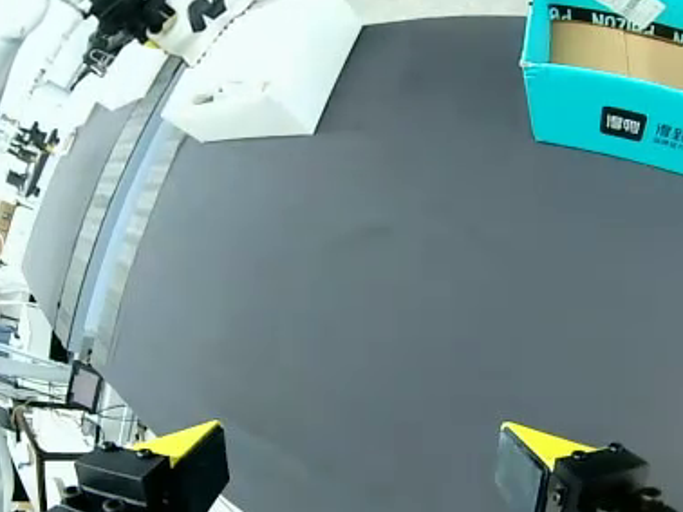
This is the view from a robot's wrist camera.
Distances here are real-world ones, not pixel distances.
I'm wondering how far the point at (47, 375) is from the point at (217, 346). 185.3 centimetres
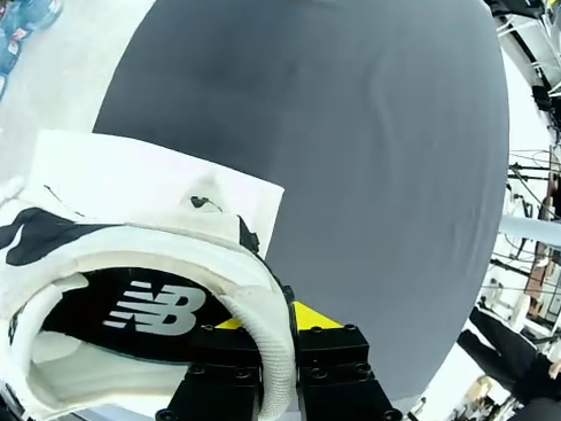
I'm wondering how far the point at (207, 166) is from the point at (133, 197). 7.8 centimetres
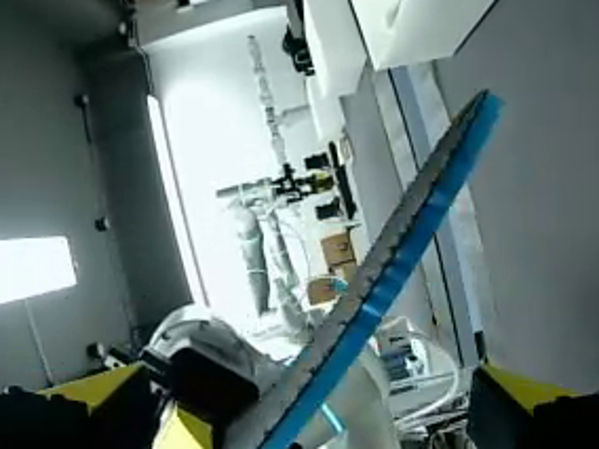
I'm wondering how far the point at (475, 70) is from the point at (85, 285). 430.8 centimetres
